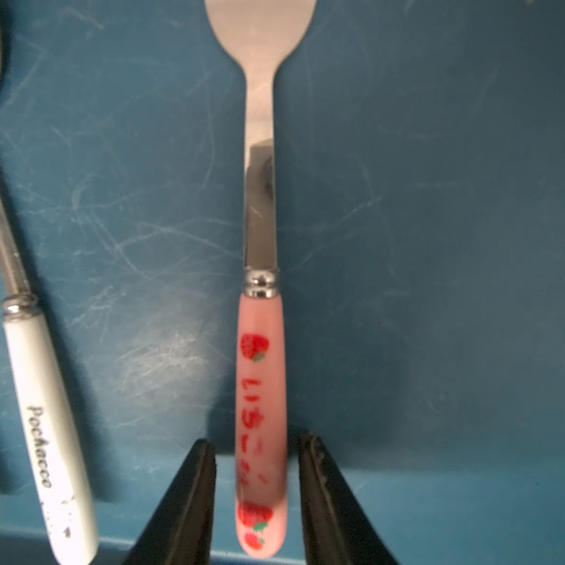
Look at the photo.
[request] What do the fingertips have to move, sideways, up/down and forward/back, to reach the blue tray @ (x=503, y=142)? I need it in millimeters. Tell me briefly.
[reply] Approximately 53 millimeters right, 82 millimeters up and 14 millimeters forward.
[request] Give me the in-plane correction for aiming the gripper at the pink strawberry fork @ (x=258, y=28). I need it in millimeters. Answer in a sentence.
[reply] Jog 2 millimeters left and 102 millimeters up.
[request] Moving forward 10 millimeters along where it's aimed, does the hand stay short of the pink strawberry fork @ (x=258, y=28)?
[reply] Yes
